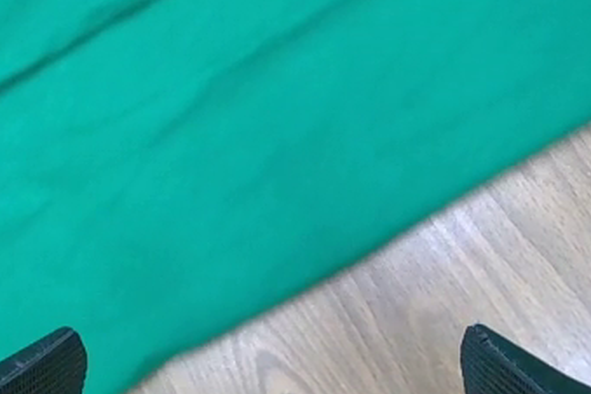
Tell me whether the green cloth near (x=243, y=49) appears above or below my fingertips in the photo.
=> above
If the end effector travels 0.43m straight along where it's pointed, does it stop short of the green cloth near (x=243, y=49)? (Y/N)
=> N
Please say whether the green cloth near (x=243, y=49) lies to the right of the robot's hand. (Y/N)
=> N
